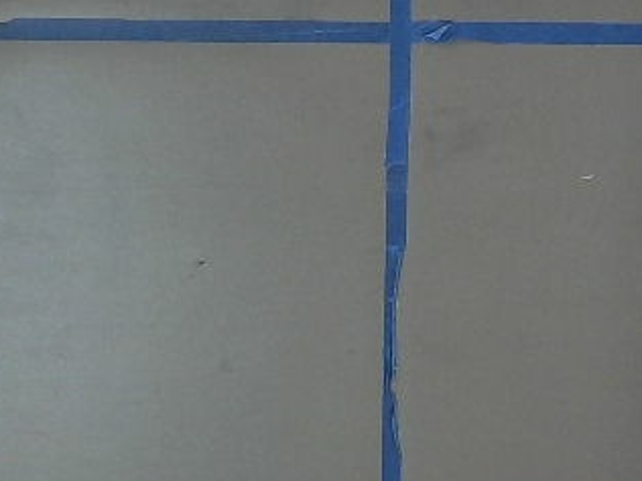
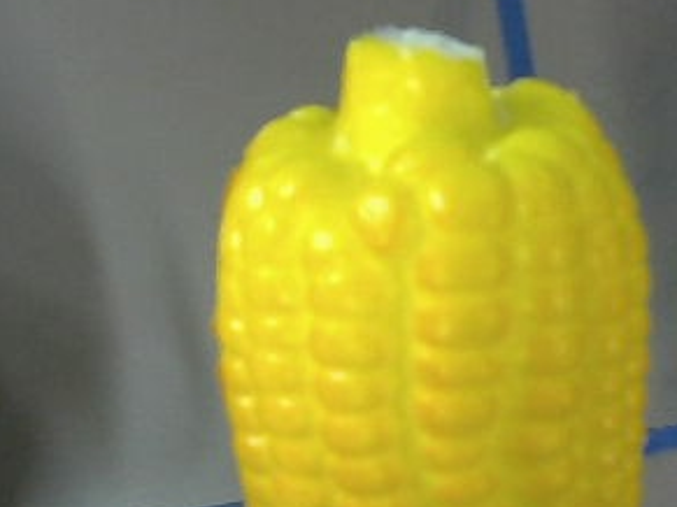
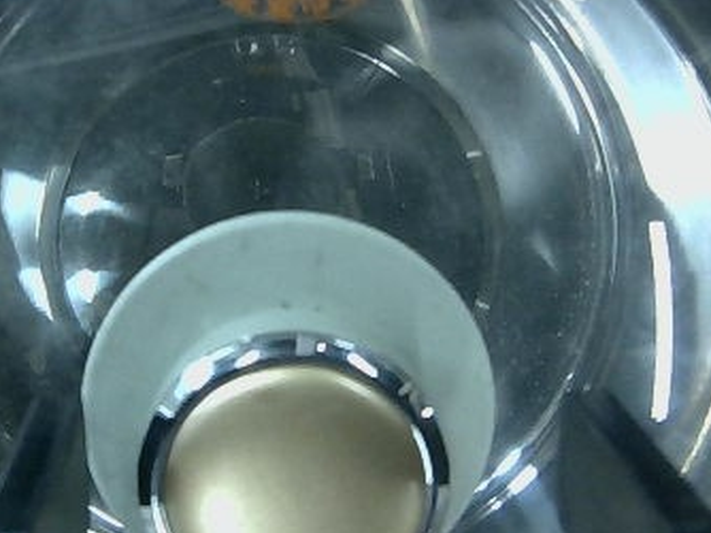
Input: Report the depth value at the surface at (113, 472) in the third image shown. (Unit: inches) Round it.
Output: 6
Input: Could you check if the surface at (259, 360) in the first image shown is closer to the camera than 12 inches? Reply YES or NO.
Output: NO
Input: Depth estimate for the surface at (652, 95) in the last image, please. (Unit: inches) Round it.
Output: 8
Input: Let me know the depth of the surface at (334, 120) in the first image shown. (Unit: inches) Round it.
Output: 17
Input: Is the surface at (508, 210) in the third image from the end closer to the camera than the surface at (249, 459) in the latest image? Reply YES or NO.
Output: NO
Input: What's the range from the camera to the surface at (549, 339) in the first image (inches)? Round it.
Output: 18
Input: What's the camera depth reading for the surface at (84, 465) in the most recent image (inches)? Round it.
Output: 6
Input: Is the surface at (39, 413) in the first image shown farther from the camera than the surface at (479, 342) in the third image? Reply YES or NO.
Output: YES
